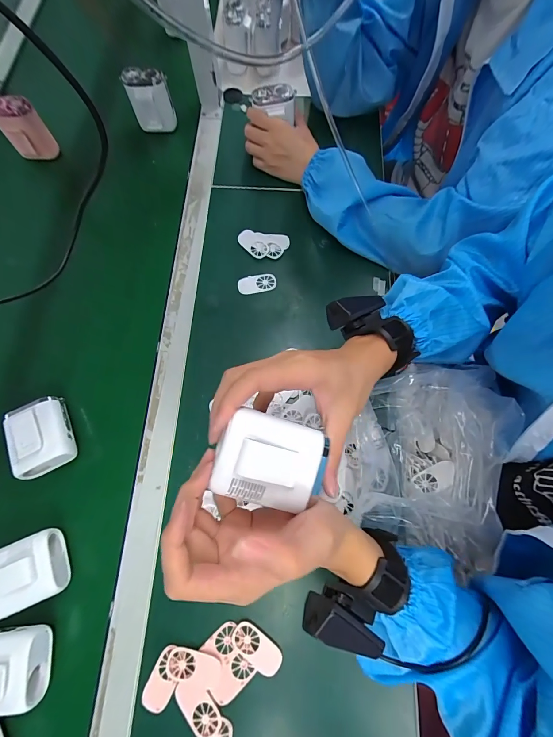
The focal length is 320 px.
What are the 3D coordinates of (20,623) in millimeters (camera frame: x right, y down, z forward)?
(-278, 277, 349)

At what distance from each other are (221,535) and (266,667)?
0.227 m

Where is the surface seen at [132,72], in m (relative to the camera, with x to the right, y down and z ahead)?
(-0.243, -0.498, 0.543)

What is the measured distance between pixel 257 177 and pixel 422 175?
32.4 cm

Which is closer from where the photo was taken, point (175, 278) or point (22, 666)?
point (22, 666)

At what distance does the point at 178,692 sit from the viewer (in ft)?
1.111

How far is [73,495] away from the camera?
44.5cm

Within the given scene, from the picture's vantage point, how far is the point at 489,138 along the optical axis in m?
0.385

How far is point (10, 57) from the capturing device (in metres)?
0.638

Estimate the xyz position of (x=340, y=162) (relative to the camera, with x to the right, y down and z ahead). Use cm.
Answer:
(9.4, -30.1, 47.2)

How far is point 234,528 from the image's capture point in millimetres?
249

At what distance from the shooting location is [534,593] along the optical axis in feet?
0.743

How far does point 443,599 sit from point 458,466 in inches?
4.45

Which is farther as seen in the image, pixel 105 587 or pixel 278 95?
pixel 278 95

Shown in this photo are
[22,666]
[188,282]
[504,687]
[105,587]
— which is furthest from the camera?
[188,282]

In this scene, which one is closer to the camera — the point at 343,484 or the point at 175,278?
the point at 343,484

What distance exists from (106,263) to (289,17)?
1.984 ft

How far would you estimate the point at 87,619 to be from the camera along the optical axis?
386 mm

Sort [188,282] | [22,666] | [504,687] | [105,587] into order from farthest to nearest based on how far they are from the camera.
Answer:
[188,282], [105,587], [22,666], [504,687]

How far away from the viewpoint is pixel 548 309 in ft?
0.809

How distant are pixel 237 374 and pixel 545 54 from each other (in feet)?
1.485

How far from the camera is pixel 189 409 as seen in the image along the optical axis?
1.505ft

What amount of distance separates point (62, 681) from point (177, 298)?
19.14 inches
